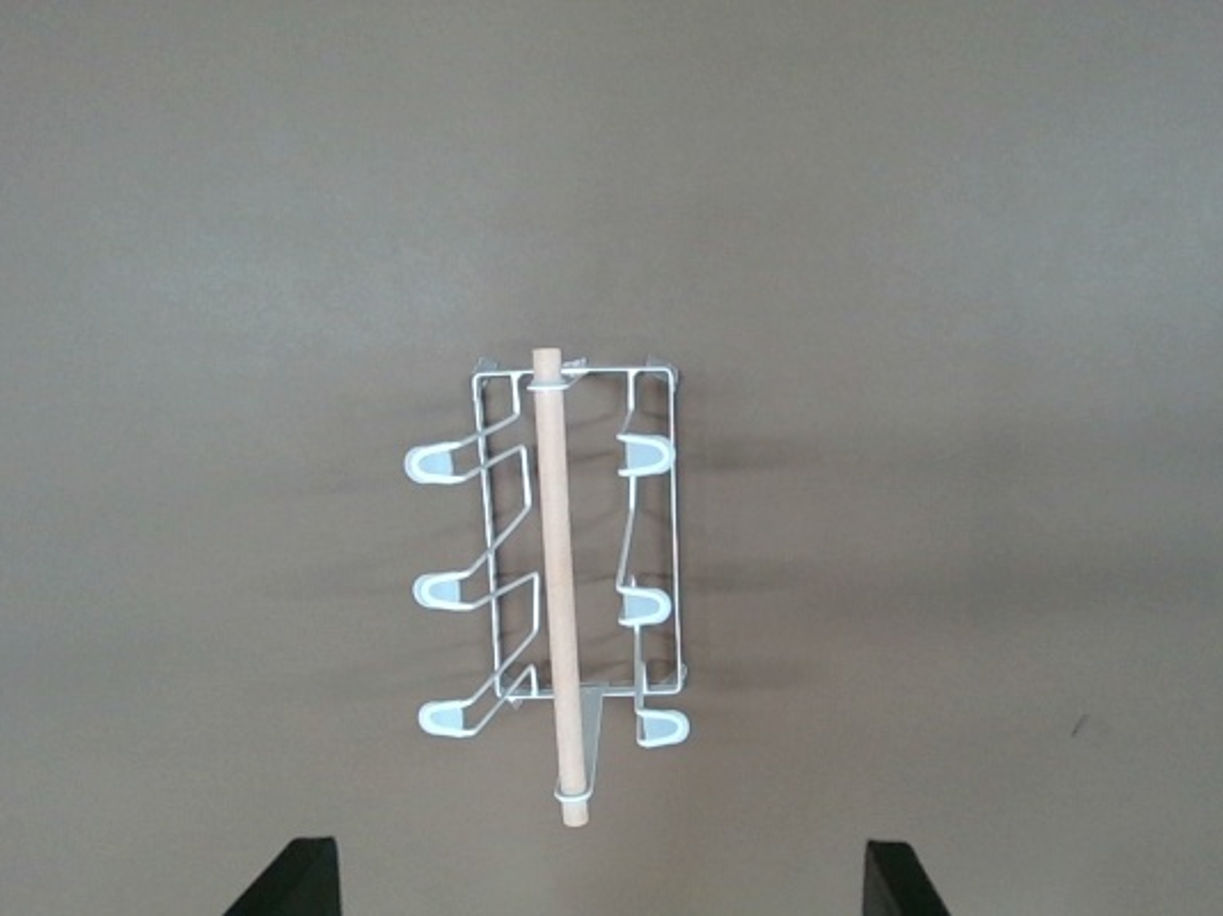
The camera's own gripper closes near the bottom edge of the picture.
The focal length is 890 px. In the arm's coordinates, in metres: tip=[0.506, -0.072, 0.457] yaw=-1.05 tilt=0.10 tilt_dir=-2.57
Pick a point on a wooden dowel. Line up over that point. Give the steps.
Wooden dowel: at (546, 356)
Spot straight below the gripper: (639, 523)
Offset right in the picture ~ -0.038 m
Offset up in the picture ~ 0.108 m
Picture right, in the arm's axes = (cos(yaw), sin(yaw)) = (cos(-1.05), sin(-1.05)) = (0.498, -0.867)
Picture up, in the arm's axes = (-sin(yaw), cos(yaw)) = (0.867, 0.498)
Move = offset right * picture right + offset up * picture up = -0.038 * (0.498, -0.867) + 0.108 * (0.867, 0.498) = (0.075, 0.087) m
Goal = tip + move = (0.506, -0.072) + (0.075, 0.087) = (0.581, 0.015) m
Distance to move = sqrt(0.075**2 + 0.087**2) = 0.115 m
Already lined up (within 0.02 m)? 0.115 >= 0.02, so no
